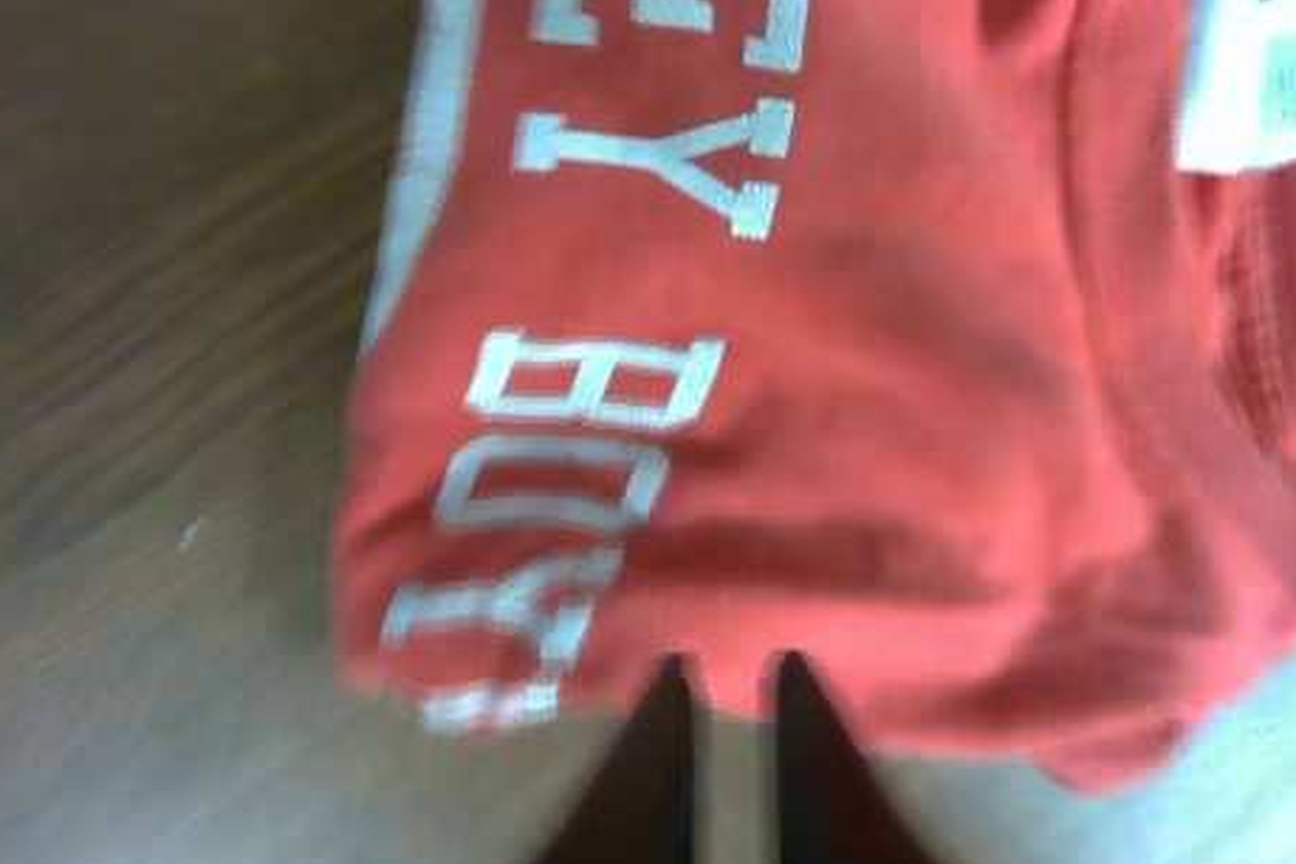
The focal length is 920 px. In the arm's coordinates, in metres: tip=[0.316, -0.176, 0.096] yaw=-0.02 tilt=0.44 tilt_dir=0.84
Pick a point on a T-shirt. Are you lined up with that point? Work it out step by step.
T-shirt: pixel (856, 374)
Spot straight below the gripper: (613, 510)
Error right in the image ≈ 0.044 m
Error up in the image ≈ 0.025 m
Image right, in the arm's axes = (cos(yaw), sin(yaw)) = (cos(-0.02), sin(-0.02)) = (1.000, -0.020)
Image up, in the arm's axes = (-sin(yaw), cos(yaw)) = (0.020, 1.000)
Move = error right · image right + error up · image up = 0.044 · (1.000, -0.020) + 0.025 · (0.020, 1.000) = (0.044, 0.024) m
New position = tip + move = (0.316, -0.176) + (0.044, 0.024) = (0.360, -0.152) m
Length of the move = √(0.044² + 0.024²) = 0.050 m
Lined up (within 0.02 m)? 0.050 ≥ 0.02, so no
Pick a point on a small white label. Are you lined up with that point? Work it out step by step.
Small white label: pixel (1277, 103)
Spot straight below the gripper: (613, 510)
Error right in the image ≈ 0.132 m
Error up in the image ≈ 0.078 m
Image right, in the arm's axes = (cos(yaw), sin(yaw)) = (cos(-0.02), sin(-0.02)) = (1.000, -0.020)
Image up, in the arm's axes = (-sin(yaw), cos(yaw)) = (0.020, 1.000)
Move = error right · image right + error up · image up = 0.132 · (1.000, -0.020) + 0.078 · (0.020, 1.000) = (0.134, 0.075) m
New position = tip + move = (0.316, -0.176) + (0.134, 0.075) = (0.450, -0.101) m
Length of the move = √(0.134² + 0.075²) = 0.154 m
Lined up (within 0.02 m)? 0.154 ≥ 0.02, so no
